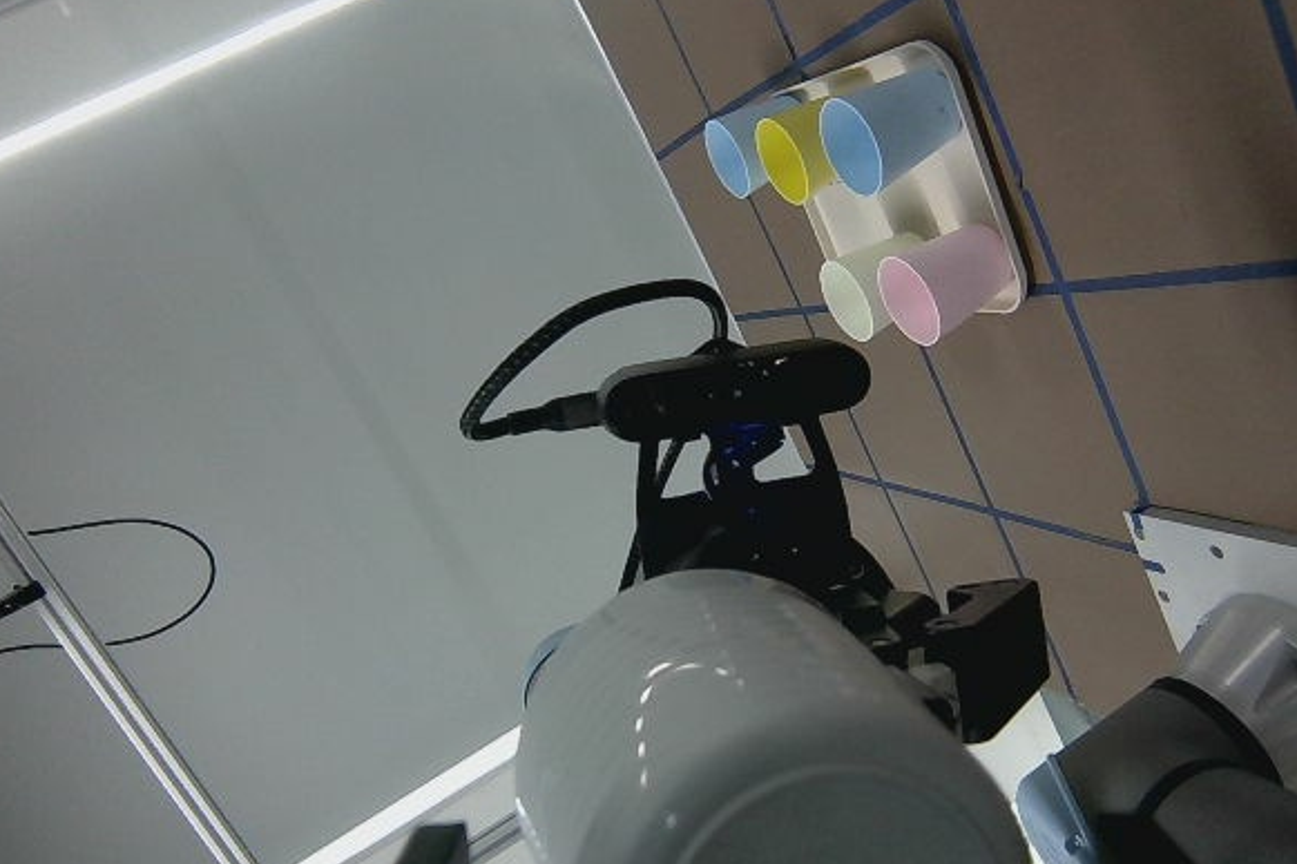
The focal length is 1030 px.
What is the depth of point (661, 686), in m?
0.182
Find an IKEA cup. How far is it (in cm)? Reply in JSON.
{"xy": [934, 282], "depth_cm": 77.0}
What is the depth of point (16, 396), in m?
1.462
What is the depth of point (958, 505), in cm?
113.6
